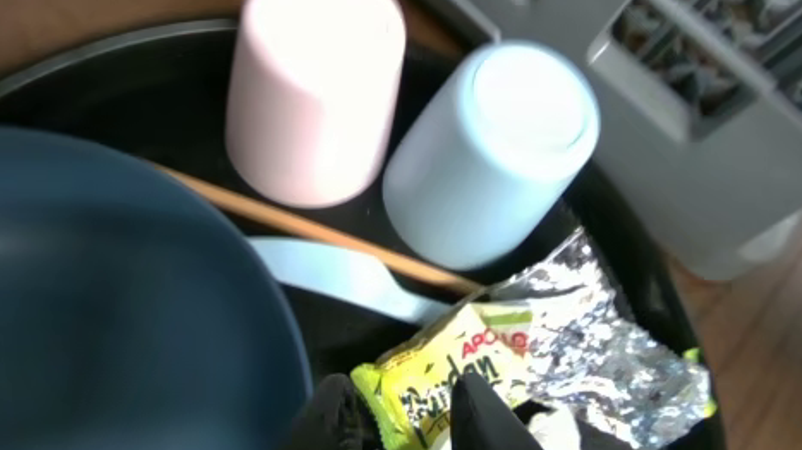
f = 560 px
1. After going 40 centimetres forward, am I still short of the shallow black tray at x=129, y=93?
No.
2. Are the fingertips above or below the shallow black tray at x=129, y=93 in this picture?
Below.
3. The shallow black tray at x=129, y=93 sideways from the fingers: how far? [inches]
Left by 4.9 inches.
